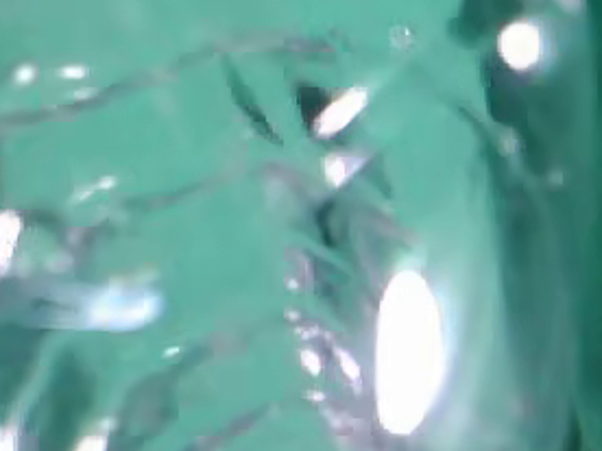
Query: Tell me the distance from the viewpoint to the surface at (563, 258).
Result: 42.2 cm
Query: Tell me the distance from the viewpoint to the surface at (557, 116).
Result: 42.4 cm
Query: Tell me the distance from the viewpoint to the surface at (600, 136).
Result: 42.4 cm
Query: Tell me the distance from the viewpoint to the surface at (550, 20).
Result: 42.9 cm
